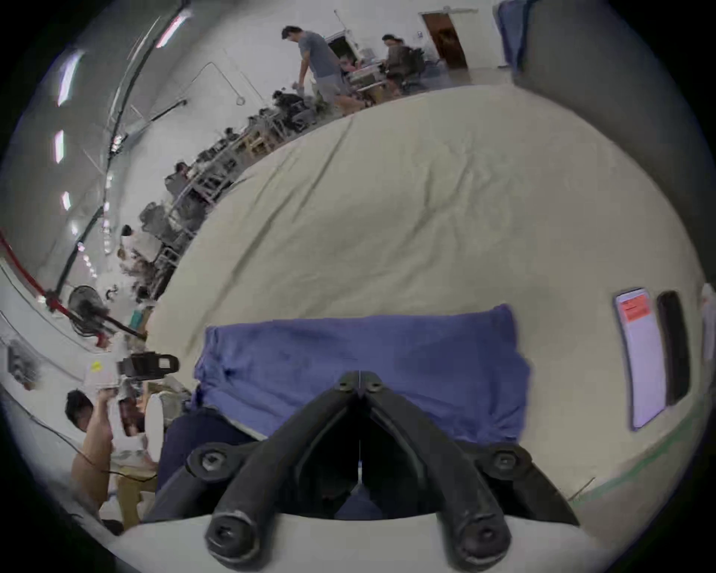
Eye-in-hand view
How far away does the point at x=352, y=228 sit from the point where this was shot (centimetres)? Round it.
38 centimetres
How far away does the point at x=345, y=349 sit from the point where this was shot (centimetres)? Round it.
26 centimetres
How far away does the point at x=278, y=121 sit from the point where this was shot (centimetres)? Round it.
371 centimetres
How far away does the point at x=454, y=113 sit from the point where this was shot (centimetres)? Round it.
51 centimetres
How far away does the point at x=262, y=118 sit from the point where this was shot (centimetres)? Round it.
392 centimetres
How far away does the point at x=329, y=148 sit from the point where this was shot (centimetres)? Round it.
70 centimetres
